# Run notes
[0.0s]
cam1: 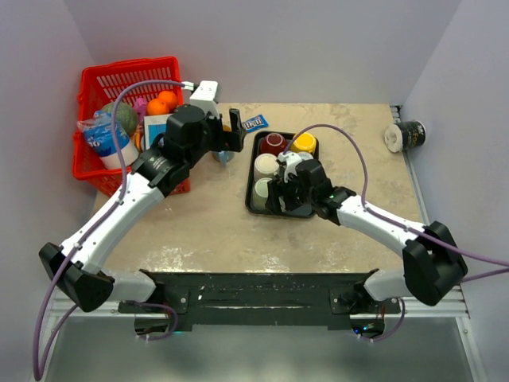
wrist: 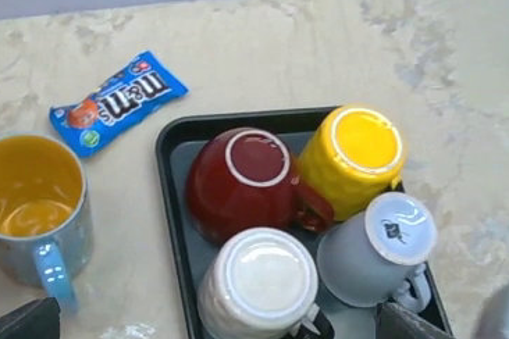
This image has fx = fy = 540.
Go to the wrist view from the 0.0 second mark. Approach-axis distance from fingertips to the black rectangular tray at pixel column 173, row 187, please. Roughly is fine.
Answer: 293 mm.
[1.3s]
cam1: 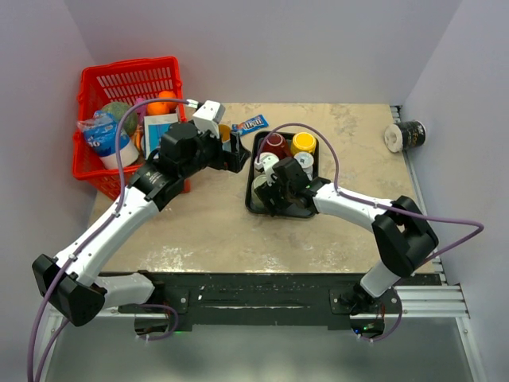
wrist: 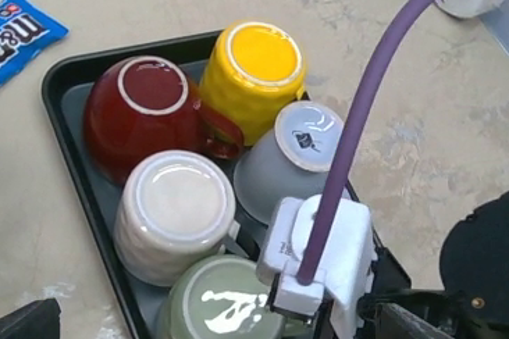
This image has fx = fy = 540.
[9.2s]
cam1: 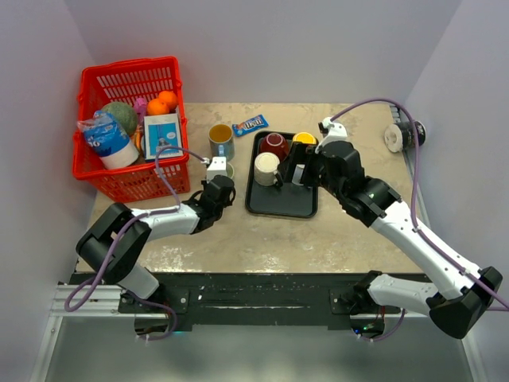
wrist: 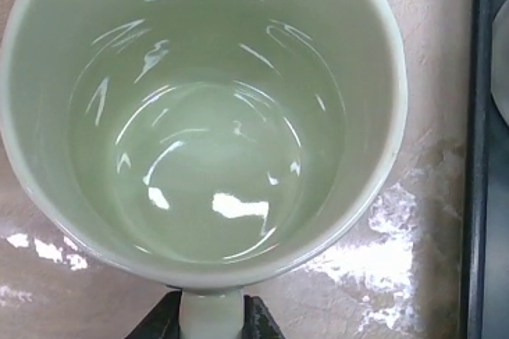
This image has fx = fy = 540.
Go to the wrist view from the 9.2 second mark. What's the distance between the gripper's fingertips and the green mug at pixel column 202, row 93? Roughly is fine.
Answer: 68 mm.
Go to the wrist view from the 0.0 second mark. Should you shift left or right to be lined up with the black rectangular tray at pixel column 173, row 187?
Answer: Left.
